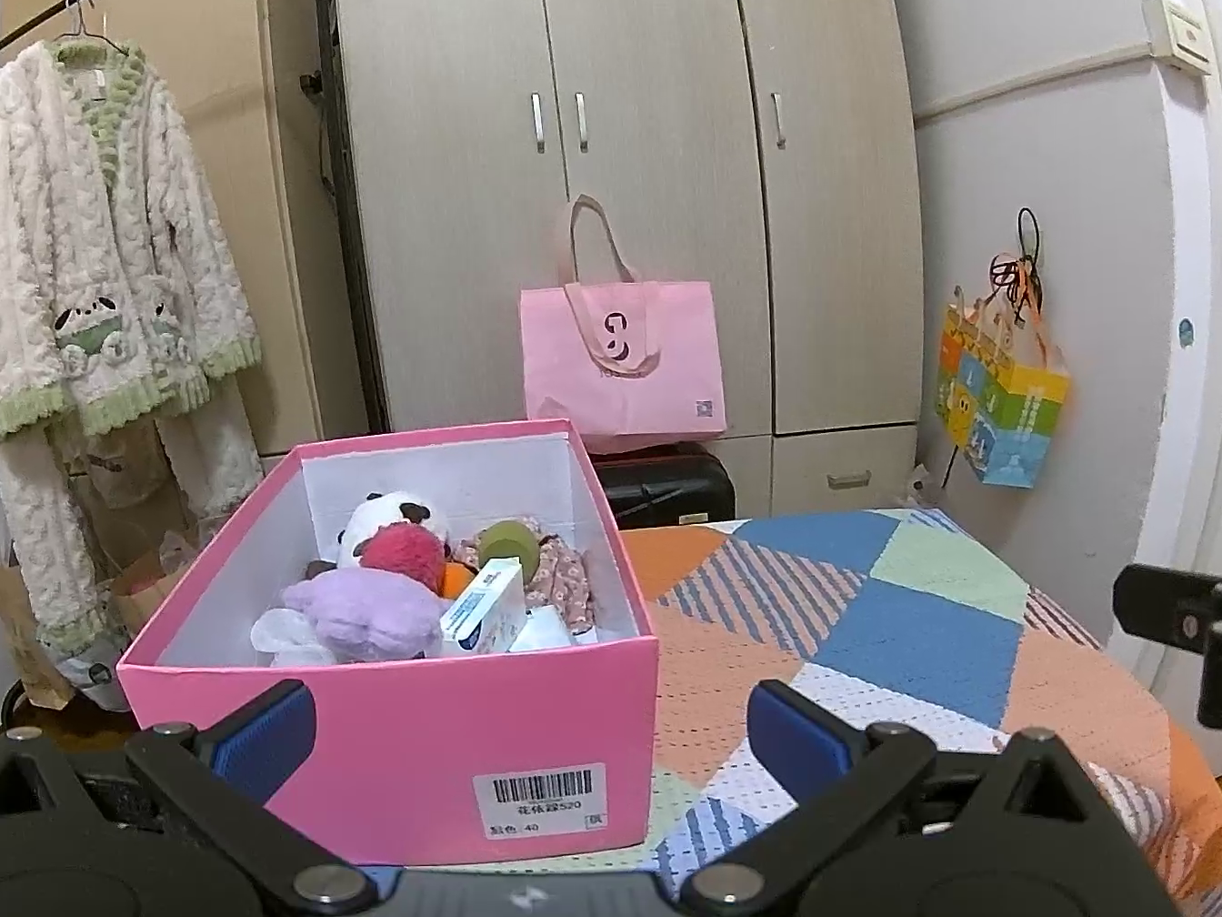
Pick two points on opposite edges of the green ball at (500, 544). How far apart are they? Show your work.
True size: about 4.1 cm
Endpoints: (479, 537), (538, 557)
Size in the image = sqrt((538 - 479)^2 + (557 - 537)^2) = 62 px
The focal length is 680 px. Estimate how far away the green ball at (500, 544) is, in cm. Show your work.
Distance from the camera = focal length * true size / size in the image = 680 * 4.1 / 62 = 45.0 cm
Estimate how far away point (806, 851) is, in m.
0.063
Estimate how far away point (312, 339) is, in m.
1.264
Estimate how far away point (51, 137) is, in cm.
68.5
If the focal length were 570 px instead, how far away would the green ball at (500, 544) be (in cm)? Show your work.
Distance from the camera = focal length * true size / size in the image = 570 * 4.1 / 62 = 37.7 cm
